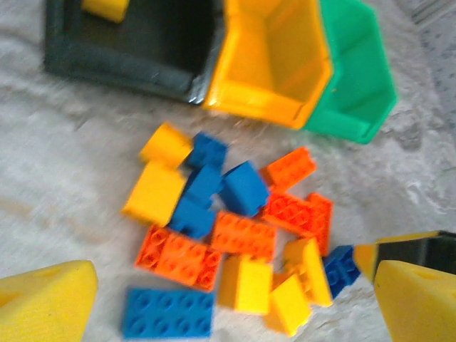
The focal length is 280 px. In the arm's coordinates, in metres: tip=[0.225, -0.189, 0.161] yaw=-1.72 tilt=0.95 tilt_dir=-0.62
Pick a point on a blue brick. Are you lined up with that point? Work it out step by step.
Blue brick: at (157, 313)
Spot straight below the gripper: (133, 277)
Error right in the picture ≈ 0.016 m
Error up in the picture ≈ -0.024 m
Picture right, in the arm's axes = (cos(yaw), sin(yaw)) = (cos(-1.72), sin(-1.72)) = (-0.149, -0.989)
Picture up, in the arm's axes = (-sin(yaw), cos(yaw)) = (0.989, -0.149)
Move = error right · picture right + error up · picture up = 0.016 · (-0.149, -0.989) + (-0.024) · (0.989, -0.149) = (-0.026, -0.012) m
Target = tip + move = (0.225, -0.189) + (-0.026, -0.012) = (0.199, -0.201) m
Length of the move = √((-0.026)² + (-0.012)²) = 0.029 m
Lined up (within 0.02 m)? 0.029 ≥ 0.02, so no
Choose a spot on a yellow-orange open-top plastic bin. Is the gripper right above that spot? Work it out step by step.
Yellow-orange open-top plastic bin: at (273, 74)
Spot straight below the gripper: (133, 277)
Error right in the picture ≈ 0.137 m
Error up in the picture ≈ 0.233 m
Picture right, in the arm's axes = (cos(yaw), sin(yaw)) = (cos(-1.72), sin(-1.72)) = (-0.149, -0.989)
Picture up, in the arm's axes = (-sin(yaw), cos(yaw)) = (0.989, -0.149)
Move = error right · picture right + error up · picture up = 0.137 · (-0.149, -0.989) + 0.233 · (0.989, -0.149) = (0.210, -0.170) m
Target = tip + move = (0.225, -0.189) + (0.210, -0.170) = (0.435, -0.359) m
Length of the move = √(0.210² + (-0.170)²) = 0.270 m
Lined up (within 0.02 m)? 0.270 ≥ 0.02, so no
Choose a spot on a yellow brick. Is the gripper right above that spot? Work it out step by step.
Yellow brick: at (246, 281)
Spot straight below the gripper: (133, 277)
Error right in the picture ≈ 0.081 m
Error up in the picture ≈ -0.003 m
Picture right, in the arm's axes = (cos(yaw), sin(yaw)) = (cos(-1.72), sin(-1.72)) = (-0.149, -0.989)
Picture up, in the arm's axes = (-sin(yaw), cos(yaw)) = (0.989, -0.149)
Move = error right · picture right + error up · picture up = 0.081 · (-0.149, -0.989) + (-0.003) · (0.989, -0.149) = (-0.015, -0.080) m
Target = tip + move = (0.225, -0.189) + (-0.015, -0.080) = (0.210, -0.269) m
Length of the move = √((-0.015)² + (-0.080)²) = 0.081 m
Lined up (within 0.02 m)? 0.081 ≥ 0.02, so no
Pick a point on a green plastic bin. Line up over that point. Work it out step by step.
Green plastic bin: at (358, 99)
Spot straight below the gripper: (133, 277)
Error right in the picture ≈ 0.260 m
Error up in the picture ≈ 0.225 m
Picture right, in the arm's axes = (cos(yaw), sin(yaw)) = (cos(-1.72), sin(-1.72)) = (-0.149, -0.989)
Picture up, in the arm's axes = (-sin(yaw), cos(yaw)) = (0.989, -0.149)
Move = error right · picture right + error up · picture up = 0.260 · (-0.149, -0.989) + 0.225 · (0.989, -0.149) = (0.184, -0.291) m
Target = tip + move = (0.225, -0.189) + (0.184, -0.291) = (0.409, -0.480) m
Length of the move = √(0.184² + (-0.291)²) = 0.344 m
Lined up already (within 0.02 m)? 0.344 ≥ 0.02, so no
